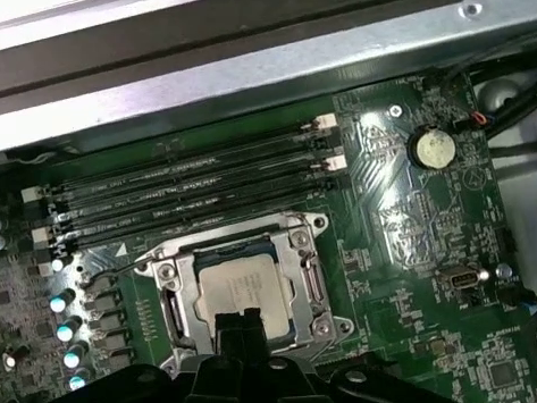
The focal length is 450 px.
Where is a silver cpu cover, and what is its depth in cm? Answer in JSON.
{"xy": [259, 262], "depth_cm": 22.5}
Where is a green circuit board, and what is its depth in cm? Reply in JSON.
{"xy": [409, 223], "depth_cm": 23.3}
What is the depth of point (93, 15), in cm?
26.1
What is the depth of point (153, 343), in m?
0.232
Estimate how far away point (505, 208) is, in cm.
24.7
